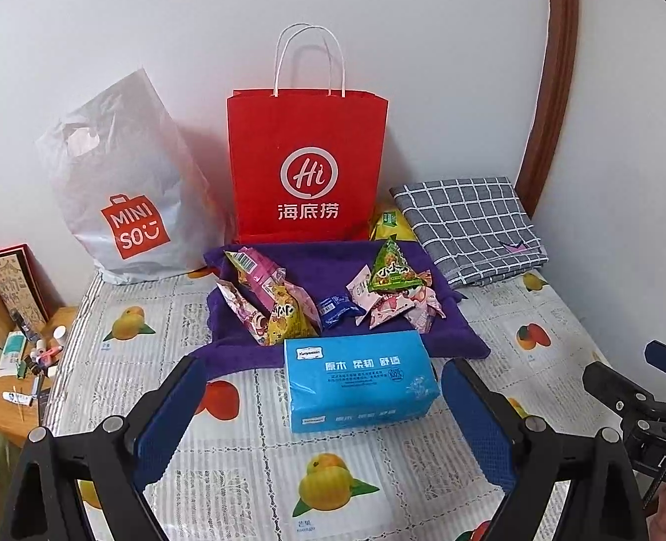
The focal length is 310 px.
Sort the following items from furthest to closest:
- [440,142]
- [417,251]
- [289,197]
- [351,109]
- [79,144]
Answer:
[440,142], [417,251], [289,197], [351,109], [79,144]

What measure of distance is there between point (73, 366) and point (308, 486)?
0.352 m

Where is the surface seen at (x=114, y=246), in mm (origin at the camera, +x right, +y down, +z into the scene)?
(-331, -38, 377)

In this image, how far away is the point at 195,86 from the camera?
404 millimetres

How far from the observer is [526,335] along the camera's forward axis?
42.1cm

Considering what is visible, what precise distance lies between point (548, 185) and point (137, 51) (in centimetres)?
92.9

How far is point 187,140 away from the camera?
459 mm

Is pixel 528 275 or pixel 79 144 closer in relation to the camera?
pixel 79 144

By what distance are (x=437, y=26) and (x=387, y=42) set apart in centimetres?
11.5

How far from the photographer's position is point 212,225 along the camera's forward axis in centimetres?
45.2

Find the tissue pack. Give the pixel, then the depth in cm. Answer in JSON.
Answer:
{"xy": [359, 380], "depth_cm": 28.5}

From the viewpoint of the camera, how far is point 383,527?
0.211 meters

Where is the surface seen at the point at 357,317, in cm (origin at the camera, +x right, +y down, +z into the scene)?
(3.3, 6.5, 42.0)

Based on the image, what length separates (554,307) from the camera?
479 millimetres

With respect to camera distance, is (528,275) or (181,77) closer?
(181,77)

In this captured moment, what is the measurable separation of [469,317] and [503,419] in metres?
0.412

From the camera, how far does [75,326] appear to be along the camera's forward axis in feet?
1.139

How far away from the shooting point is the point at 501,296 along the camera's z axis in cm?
49.4
